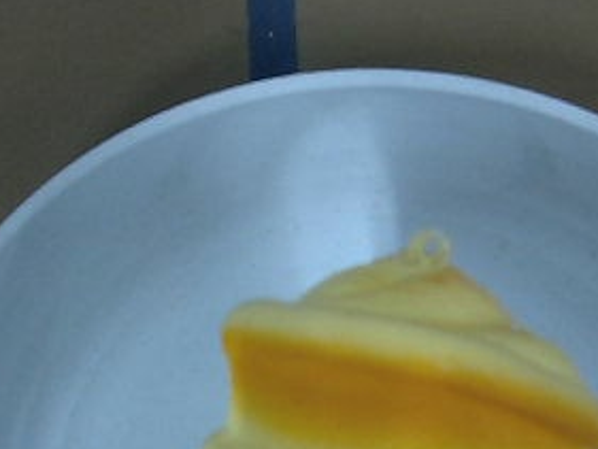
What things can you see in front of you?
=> A yellow swirled item, a pale round dish, and a blue strip.
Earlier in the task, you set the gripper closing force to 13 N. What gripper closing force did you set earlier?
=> 13 N
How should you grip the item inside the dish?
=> Close your gripper gently around its sides, in case it is soft.
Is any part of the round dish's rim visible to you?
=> Yes, its curved rim is visible.
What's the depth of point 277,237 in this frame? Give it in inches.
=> 8.1 inches from the camera.
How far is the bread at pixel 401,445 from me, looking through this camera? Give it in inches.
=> About 5.2 inches from the camera.
